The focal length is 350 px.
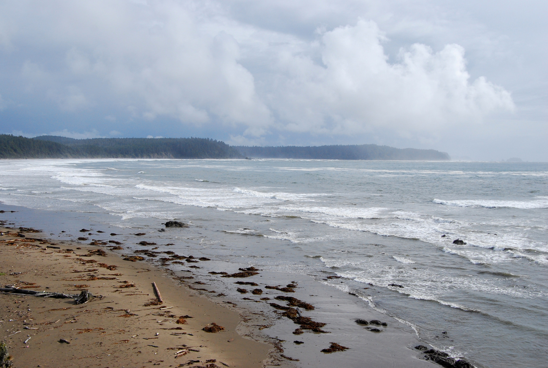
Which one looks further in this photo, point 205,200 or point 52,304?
point 205,200

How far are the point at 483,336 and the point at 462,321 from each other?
0.59 meters

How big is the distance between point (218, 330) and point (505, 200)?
99.2 feet

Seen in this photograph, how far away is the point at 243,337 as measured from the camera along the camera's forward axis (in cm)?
591

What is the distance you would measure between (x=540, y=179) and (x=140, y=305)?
224 feet

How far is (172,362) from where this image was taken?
4.76 m

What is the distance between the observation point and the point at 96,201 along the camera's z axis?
23500 mm

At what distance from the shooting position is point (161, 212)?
64.6 ft

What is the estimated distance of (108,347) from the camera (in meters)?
4.98

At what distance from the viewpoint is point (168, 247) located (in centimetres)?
1227

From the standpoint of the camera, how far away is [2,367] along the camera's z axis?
404cm

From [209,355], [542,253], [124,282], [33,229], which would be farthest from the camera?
[33,229]

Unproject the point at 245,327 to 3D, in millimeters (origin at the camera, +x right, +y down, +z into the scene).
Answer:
(-507, 2576, 6277)

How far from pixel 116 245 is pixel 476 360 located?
11.1m

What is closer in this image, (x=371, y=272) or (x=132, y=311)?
(x=132, y=311)

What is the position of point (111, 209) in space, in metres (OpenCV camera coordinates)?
(-9.41, 1.49, 20.22)

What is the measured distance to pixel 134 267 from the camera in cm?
960

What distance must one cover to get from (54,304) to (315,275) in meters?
6.03

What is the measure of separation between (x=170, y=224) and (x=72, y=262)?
6418mm

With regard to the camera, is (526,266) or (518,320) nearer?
(518,320)

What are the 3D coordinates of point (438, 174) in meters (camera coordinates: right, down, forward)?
(32.78, -1.88, 69.88)

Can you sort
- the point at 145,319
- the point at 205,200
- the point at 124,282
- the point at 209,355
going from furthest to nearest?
1. the point at 205,200
2. the point at 124,282
3. the point at 145,319
4. the point at 209,355

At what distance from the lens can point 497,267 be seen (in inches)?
410
